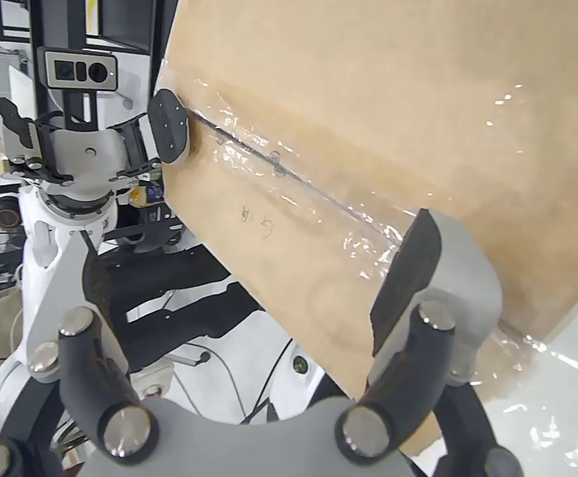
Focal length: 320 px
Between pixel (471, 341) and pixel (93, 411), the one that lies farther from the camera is pixel (471, 341).
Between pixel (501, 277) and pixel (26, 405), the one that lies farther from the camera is pixel (501, 277).
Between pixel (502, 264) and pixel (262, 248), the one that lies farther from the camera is pixel (262, 248).
